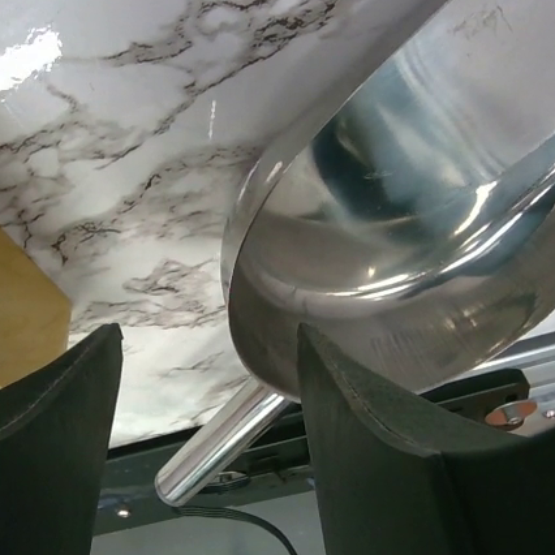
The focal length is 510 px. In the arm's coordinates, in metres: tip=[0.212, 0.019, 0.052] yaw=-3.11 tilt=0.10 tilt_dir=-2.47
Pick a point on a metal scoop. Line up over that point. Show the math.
Metal scoop: at (421, 215)
Spot straight below the gripper: (200, 236)
Error right in the picture ~ 0.079 m
Error up in the picture ~ 0.003 m
Picture right, in the arm's axes = (cos(yaw), sin(yaw)) = (cos(-3.11), sin(-3.11)) = (-1.000, -0.032)
Picture up, in the arm's axes = (-sin(yaw), cos(yaw)) = (0.032, -1.000)
Move = error right * picture right + error up * picture up = 0.079 * (-1.000, -0.032) + 0.003 * (0.032, -1.000) = (-0.079, -0.006) m
New position = tip + move = (0.212, 0.019) + (-0.079, -0.006) = (0.133, 0.013) m
Length of the move = sqrt((-0.079)**2 + (-0.006)**2) = 0.079 m
Already lined up (within 0.02 m)? 0.079 >= 0.02, so no
